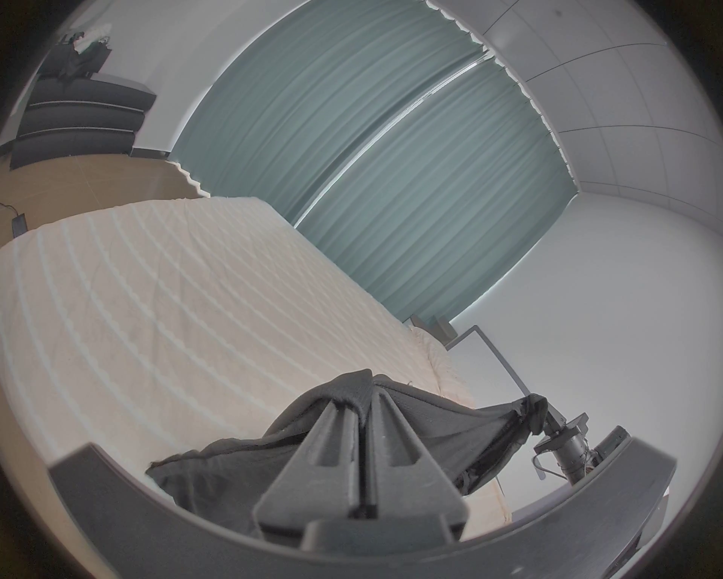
### What is the distance between the camera and pixel (434, 193), in metres?
1.48

### Estimate the distance from the camera to pixel (517, 169). (in metres)
1.34

### How far into the scene is pixel (206, 230), counting from the camera, in metres?
0.56

### Estimate the real-world distance between pixel (401, 250) and pixel (489, 254). (in metres)
0.91

### How far does the camera sit from pixel (302, 112), in metres?
1.19

### Pixel (404, 122) vs pixel (489, 254): is the first one farther from the camera? True or false?
False

